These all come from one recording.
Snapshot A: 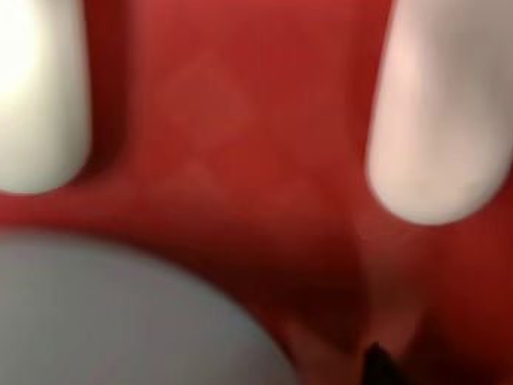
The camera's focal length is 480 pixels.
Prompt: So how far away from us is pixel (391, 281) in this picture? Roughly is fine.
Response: About 9 cm from the camera.

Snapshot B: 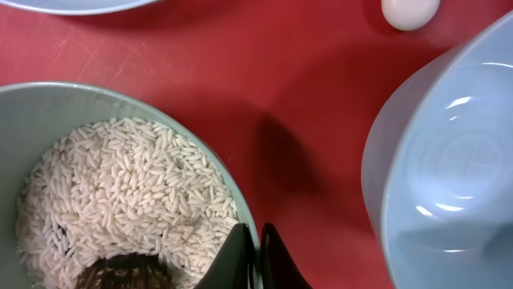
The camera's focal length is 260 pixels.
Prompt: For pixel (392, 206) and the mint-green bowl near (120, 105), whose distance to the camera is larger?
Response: Pixel (392, 206) lies farther out.

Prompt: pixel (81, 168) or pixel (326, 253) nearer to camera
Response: Pixel (81, 168) is nearer.

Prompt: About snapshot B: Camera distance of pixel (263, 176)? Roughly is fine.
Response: Around 12 cm.

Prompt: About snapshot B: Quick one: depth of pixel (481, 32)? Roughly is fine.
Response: I'd estimate 11 cm.

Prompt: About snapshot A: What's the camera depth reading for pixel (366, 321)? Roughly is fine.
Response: Around 9 cm.

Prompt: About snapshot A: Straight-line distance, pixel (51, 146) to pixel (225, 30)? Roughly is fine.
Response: The distance is about 3 cm.

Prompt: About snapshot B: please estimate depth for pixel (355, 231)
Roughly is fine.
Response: I'd estimate 13 cm.

